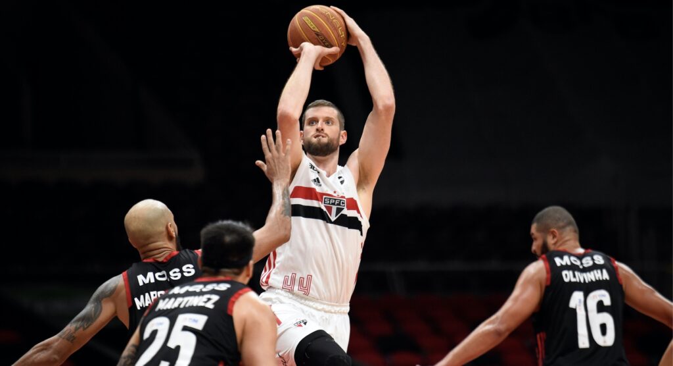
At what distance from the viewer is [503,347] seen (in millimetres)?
23391

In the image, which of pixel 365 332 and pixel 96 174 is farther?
pixel 96 174

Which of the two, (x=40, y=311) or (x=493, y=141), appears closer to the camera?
(x=40, y=311)

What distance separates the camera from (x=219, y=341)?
7375mm

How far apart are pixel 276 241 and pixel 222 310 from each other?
6.06 feet

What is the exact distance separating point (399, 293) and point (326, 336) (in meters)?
19.3

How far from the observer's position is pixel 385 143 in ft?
36.7

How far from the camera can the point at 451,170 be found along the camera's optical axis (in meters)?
38.2

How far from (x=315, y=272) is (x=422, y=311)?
16693 millimetres

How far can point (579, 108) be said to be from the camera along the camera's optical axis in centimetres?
3887

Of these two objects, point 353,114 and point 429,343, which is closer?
point 429,343

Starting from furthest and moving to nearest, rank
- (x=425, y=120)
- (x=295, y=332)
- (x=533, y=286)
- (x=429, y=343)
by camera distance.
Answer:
(x=425, y=120) > (x=429, y=343) > (x=533, y=286) > (x=295, y=332)

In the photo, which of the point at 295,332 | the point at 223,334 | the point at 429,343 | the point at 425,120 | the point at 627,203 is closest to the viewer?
the point at 223,334

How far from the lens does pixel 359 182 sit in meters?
11.4

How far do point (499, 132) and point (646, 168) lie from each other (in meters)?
4.97

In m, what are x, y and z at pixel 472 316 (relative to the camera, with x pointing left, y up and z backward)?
(-2.23, -2.18, -26.55)

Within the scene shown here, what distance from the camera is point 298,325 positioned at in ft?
32.4

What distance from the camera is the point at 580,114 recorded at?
38594mm

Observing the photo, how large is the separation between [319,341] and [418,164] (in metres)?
28.9

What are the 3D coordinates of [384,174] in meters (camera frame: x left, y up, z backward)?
(-1.10, 0.20, -37.31)

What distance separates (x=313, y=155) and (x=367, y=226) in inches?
24.1

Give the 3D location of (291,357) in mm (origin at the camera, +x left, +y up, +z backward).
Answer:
(272, -1055, -9781)

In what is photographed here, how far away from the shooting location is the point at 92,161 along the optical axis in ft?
115
